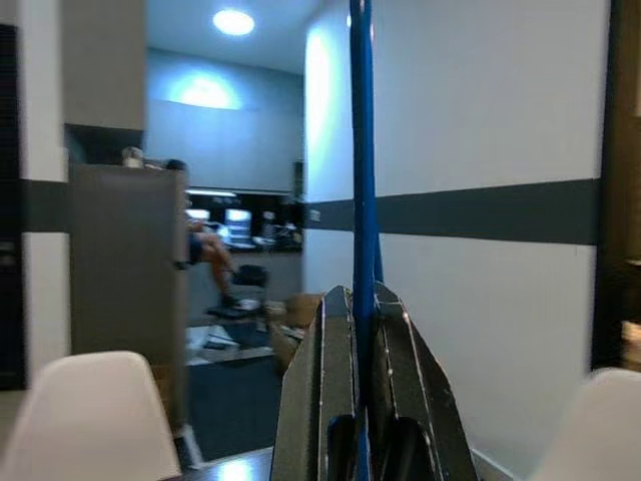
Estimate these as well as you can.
The camera depth at pixel (47, 387) is 93.9 cm.
Of pixel (41, 394) and pixel (398, 419), the camera is farther from pixel (41, 394).
Pixel (350, 394) sits 7.0 cm from the camera.
